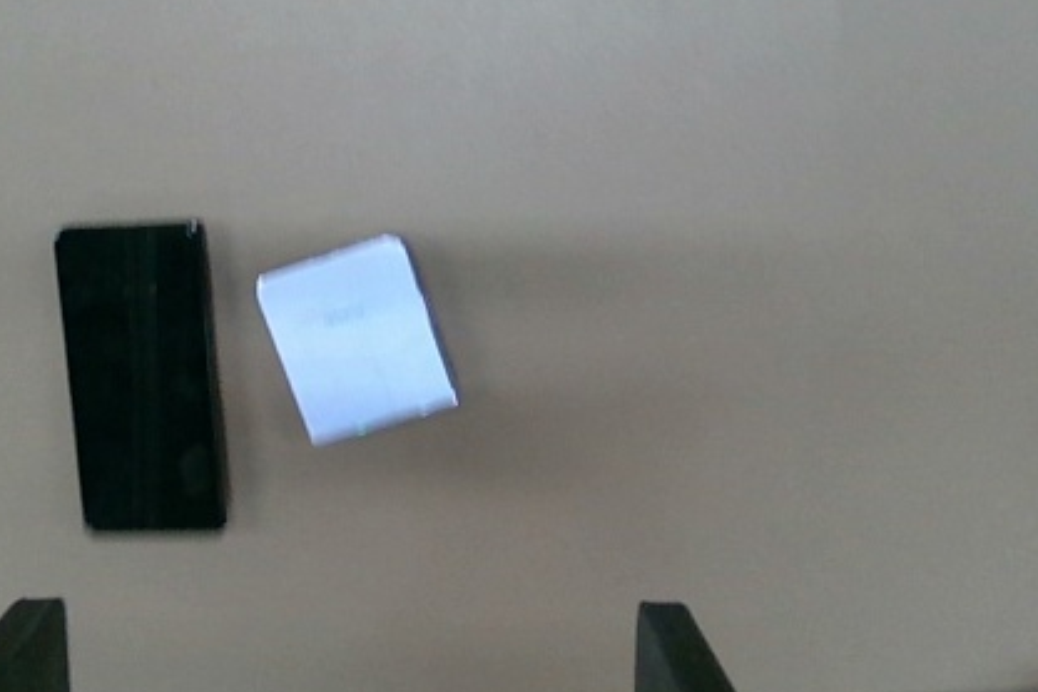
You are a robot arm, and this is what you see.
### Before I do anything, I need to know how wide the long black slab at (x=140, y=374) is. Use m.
Looks like 0.072 m.

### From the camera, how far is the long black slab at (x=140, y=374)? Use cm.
About 46.5 cm from the camera.

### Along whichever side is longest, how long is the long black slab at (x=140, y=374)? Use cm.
Somewhere around 15.4 cm.

